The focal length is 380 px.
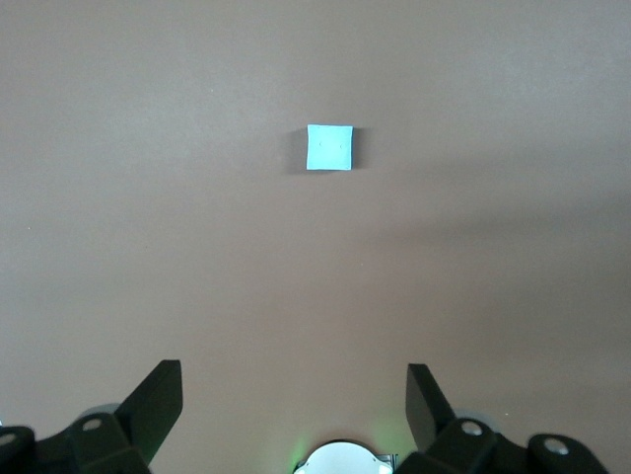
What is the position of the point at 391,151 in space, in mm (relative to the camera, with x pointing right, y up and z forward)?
(108, 132, 565)

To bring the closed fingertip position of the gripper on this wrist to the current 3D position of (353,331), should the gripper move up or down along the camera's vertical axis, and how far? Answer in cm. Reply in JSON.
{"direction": "down", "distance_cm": 8.8}

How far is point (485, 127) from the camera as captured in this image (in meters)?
0.55

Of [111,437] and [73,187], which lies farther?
[73,187]

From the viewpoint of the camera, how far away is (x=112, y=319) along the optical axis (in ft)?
2.14

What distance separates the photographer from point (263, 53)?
53.6 cm

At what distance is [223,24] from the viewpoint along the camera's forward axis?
528 mm

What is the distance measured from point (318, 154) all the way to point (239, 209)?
162mm

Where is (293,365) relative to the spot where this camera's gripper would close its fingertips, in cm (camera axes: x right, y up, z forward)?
(-3.3, -15.3, 49.6)

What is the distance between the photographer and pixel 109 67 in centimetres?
54.9

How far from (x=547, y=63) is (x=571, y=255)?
287 mm

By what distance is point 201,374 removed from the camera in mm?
672

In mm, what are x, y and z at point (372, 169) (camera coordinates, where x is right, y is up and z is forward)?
(80, 107, 572)

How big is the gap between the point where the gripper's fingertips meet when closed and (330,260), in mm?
448

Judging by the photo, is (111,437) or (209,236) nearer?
(111,437)

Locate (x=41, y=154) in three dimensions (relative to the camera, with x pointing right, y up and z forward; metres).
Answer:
(-0.427, 0.134, 0.584)

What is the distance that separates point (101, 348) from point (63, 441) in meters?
0.66

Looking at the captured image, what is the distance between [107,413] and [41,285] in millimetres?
670

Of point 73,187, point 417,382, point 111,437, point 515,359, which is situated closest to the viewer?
point 111,437

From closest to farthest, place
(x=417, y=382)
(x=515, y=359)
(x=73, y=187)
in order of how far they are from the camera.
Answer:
(x=417, y=382) → (x=73, y=187) → (x=515, y=359)

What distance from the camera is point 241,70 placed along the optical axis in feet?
1.78

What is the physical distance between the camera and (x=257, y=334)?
0.65 meters

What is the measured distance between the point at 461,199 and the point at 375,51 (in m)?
0.25

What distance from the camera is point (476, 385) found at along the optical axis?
0.66 metres

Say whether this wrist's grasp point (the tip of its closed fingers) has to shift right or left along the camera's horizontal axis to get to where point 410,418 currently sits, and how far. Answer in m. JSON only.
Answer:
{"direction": "right", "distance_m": 0.045}

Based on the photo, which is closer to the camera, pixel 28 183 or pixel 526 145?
pixel 526 145

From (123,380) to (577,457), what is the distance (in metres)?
0.75
